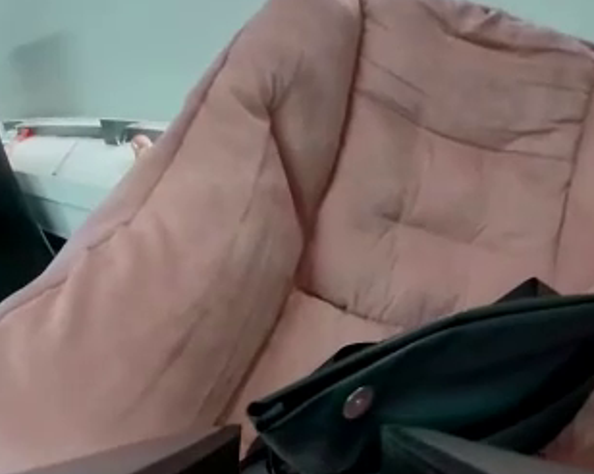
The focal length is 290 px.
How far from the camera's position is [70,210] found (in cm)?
88.7

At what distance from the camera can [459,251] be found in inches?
15.55

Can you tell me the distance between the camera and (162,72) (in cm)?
72.1

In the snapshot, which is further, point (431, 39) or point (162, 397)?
point (431, 39)

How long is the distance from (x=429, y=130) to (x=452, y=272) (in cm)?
21.5

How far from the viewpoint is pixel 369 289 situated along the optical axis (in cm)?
39.9

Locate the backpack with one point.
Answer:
(477, 367)

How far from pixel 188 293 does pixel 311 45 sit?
342 millimetres

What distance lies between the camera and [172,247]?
22.5 cm

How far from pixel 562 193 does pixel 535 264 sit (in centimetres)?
11.7

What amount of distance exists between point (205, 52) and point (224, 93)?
468mm

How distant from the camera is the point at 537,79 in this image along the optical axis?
329mm

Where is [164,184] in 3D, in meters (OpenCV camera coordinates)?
(-0.122, -0.052, 0.262)

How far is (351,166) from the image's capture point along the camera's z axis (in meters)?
0.42

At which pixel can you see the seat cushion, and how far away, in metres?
(458, 164), 0.401 metres

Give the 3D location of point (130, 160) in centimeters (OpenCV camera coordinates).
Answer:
(-52.7, -25.6, 86.8)

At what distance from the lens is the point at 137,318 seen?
0.18 meters

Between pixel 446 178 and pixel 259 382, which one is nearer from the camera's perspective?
pixel 259 382

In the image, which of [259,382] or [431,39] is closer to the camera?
[259,382]
